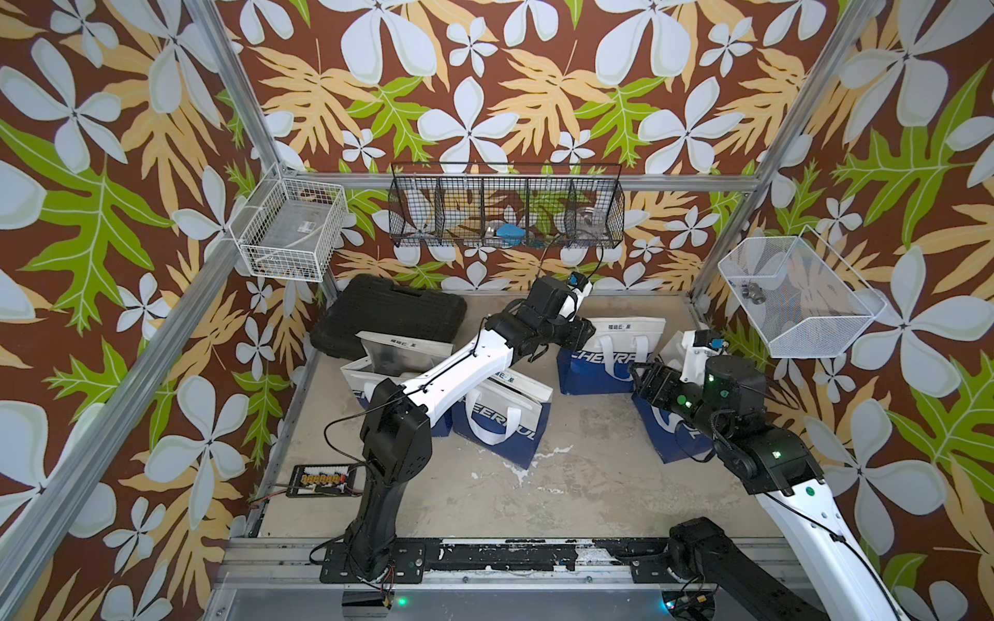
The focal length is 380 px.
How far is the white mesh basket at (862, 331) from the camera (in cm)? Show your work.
Opposite edges: (839, 357), (886, 305)
Physical size ≈ 12.7 cm
Apparent size = √((886 − 839)² + (357 − 305)²) = 70 px
Depth = focal length × physical size ÷ apparent size = 380 × 12.7 ÷ 70 = 68.9 cm
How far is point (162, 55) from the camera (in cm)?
62.2
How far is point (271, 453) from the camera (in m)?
0.941
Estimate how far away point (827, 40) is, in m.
0.744
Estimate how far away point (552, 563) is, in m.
0.762
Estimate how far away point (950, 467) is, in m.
0.550
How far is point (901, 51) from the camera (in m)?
0.634
